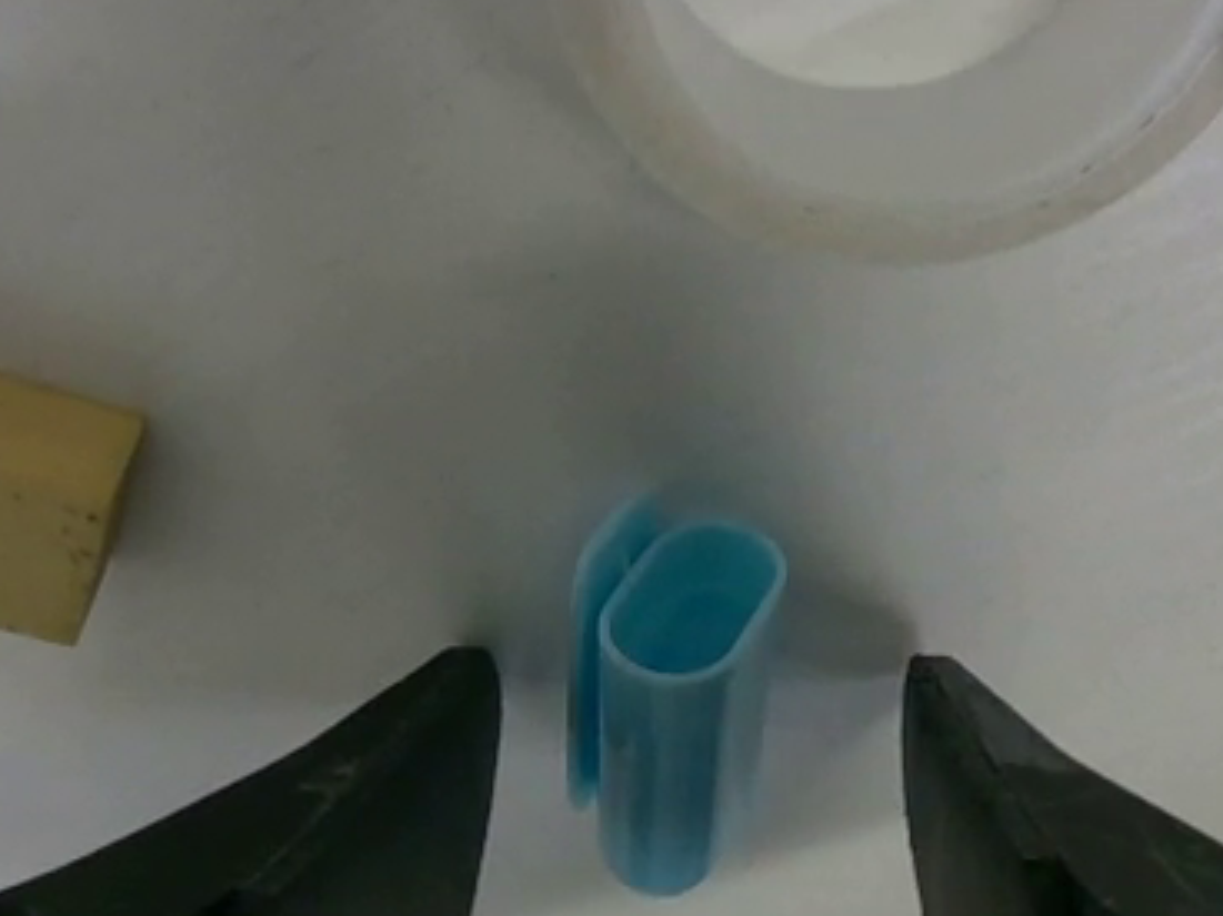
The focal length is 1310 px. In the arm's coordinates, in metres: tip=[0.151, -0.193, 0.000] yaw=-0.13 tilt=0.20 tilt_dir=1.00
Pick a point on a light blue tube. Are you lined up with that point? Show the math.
Light blue tube: at (688, 614)
Where the gripper would land: (694, 673)
Gap right in the image ≈ 0.000 m
Gap up in the image ≈ 0.016 m
Image right, in the arm's axes = (cos(yaw), sin(yaw)) = (cos(-0.13), sin(-0.13)) = (0.992, -0.130)
Image up, in the arm's axes = (-sin(yaw), cos(yaw)) = (0.130, 0.992)
Move = gap right × image right + gap up × image up = 0.000 × (0.992, -0.130) + 0.016 × (0.130, 0.992) = (0.002, 0.016) m
Target = tip + move = (0.151, -0.193) + (0.002, 0.016) = (0.153, -0.177) m
Distance to move = √(0.002² + 0.016²) = 0.016 m
Lined up (within 0.02 m)? 0.016 < 0.02, so yes
